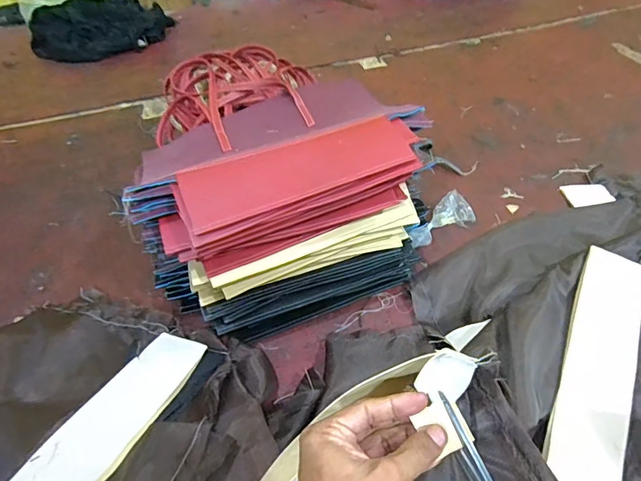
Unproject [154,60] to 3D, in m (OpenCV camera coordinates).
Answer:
(-0.530, -0.579, 1.536)

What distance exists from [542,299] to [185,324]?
53.9 centimetres

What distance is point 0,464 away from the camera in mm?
515

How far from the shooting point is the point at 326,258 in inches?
26.37

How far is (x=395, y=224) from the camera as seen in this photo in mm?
667

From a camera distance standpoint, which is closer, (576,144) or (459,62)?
(576,144)

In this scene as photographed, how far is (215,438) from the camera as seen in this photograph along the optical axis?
1.721ft

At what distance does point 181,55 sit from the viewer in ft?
5.161

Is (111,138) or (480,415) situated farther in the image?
(111,138)

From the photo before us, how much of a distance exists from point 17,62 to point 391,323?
5.740ft

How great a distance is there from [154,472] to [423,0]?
6.455 feet

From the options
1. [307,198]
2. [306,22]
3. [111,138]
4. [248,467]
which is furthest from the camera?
[306,22]

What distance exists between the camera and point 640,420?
0.485 metres

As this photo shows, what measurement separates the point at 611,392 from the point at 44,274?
3.076 feet

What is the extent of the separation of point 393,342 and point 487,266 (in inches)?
8.81

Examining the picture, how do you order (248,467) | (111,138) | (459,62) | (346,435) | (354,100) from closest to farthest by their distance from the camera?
(346,435) → (248,467) → (354,100) → (111,138) → (459,62)

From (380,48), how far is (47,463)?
145.3 centimetres

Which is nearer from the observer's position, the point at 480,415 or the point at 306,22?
the point at 480,415

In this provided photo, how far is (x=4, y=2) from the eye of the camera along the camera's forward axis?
230.9cm

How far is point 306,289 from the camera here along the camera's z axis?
0.700 m

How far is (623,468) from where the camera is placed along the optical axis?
452 mm

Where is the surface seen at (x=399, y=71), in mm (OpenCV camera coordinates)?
(244, -511, 1395)

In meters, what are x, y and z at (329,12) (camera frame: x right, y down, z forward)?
(0.044, -0.911, 1.867)
